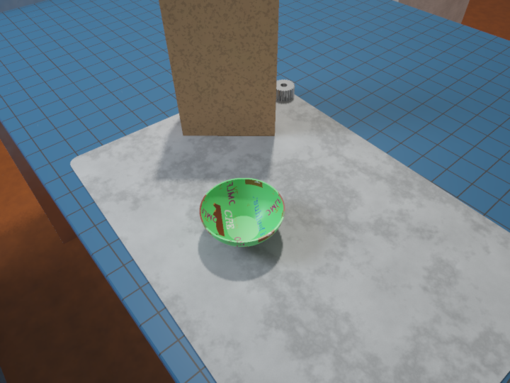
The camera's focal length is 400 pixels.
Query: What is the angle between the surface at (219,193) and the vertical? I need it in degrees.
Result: 24
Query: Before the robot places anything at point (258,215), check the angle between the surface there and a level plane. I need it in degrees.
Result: 40
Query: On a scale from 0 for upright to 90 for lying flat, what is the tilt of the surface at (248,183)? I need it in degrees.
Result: 16
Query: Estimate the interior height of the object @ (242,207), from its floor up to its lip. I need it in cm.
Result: 4.0
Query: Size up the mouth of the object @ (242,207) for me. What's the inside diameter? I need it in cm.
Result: 10.0
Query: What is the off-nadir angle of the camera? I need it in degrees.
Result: 44
